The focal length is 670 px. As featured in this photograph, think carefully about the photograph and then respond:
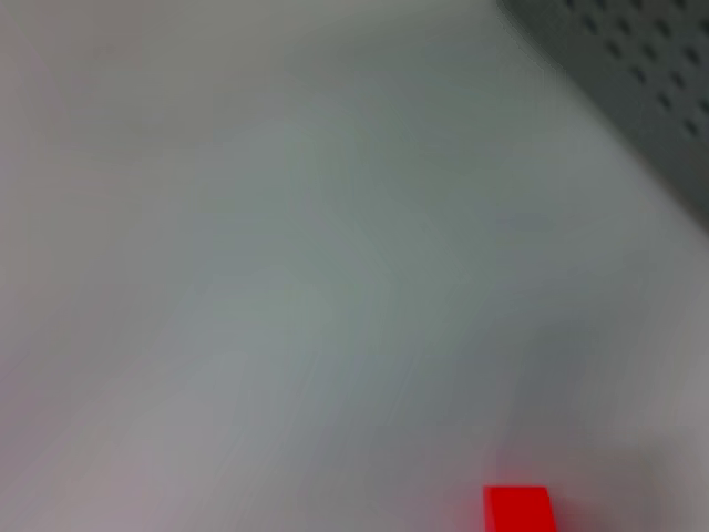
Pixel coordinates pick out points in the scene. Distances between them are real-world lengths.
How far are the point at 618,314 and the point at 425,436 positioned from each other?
7.1 centimetres

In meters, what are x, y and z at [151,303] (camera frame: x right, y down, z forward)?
(-0.070, 0.012, 0.223)

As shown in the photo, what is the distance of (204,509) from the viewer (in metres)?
0.20

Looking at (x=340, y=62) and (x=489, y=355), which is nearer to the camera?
(x=489, y=355)

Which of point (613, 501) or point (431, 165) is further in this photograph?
point (431, 165)

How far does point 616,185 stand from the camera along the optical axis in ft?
0.73

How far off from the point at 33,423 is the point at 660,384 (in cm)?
19.5

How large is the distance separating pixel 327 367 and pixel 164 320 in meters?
0.06

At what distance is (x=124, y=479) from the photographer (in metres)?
0.21

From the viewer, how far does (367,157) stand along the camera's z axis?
0.23m

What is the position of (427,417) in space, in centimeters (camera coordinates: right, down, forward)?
(2.0, 4.6, 20.6)

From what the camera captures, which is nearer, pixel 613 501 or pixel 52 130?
pixel 613 501

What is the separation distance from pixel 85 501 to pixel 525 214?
0.541ft

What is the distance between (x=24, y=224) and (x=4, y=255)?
0.041 ft

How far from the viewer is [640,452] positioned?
0.650 feet

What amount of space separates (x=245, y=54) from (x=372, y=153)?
0.205 feet

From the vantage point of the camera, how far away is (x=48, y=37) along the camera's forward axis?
25.7cm

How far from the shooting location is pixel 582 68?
21.6 cm

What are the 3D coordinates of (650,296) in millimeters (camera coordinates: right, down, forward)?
(90, 9, 211)

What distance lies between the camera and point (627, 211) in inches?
8.63

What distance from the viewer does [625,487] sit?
19.6 centimetres
